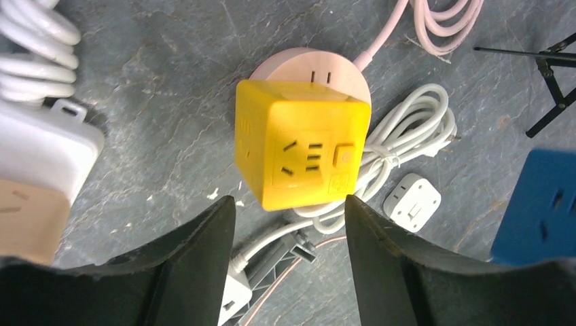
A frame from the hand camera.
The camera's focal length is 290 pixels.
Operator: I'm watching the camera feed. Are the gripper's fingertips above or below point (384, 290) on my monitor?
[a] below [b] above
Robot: [b] above
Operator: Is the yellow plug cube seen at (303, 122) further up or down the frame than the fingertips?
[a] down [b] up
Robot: [b] up
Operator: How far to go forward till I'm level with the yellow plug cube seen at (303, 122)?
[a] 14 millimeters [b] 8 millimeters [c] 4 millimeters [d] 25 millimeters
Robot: [d] 25 millimeters
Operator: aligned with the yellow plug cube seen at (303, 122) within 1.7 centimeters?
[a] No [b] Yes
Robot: [a] No
